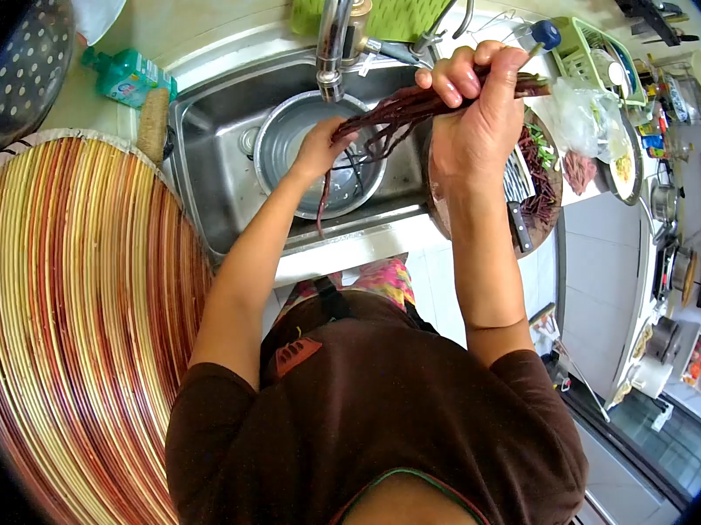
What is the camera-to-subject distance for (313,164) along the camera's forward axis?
40.4 centimetres

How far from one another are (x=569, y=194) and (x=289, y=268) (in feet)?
2.504

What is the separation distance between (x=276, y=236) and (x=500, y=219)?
292 millimetres

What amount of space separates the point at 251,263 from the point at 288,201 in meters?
0.115

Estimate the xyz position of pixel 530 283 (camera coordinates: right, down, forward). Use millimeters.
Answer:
(1218, 162, 1529)

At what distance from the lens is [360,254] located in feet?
1.758

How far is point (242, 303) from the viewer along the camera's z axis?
12.40 inches

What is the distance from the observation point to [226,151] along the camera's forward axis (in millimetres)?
637

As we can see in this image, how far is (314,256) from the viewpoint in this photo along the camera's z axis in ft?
1.752

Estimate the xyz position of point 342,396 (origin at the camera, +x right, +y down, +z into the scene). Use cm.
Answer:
(-1.0, 13.8, 25.3)

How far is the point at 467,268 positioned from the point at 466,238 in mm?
44

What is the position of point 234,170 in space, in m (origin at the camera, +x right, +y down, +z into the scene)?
(-0.321, -0.248, 0.661)

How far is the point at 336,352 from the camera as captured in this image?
0.311 m

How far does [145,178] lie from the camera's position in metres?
0.305

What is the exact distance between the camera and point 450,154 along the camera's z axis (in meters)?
0.195

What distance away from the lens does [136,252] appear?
297mm
